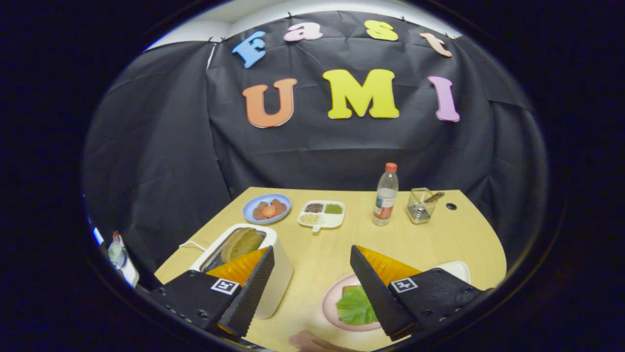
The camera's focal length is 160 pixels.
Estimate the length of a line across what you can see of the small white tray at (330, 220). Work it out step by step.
Real size ≈ 16.4 cm
Edge pixels: (298, 216), (343, 216)
Size in the image = 343 − 298 = 45 px
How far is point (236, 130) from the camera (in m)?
0.78
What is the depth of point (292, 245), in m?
0.43
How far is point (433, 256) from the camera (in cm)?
30.0
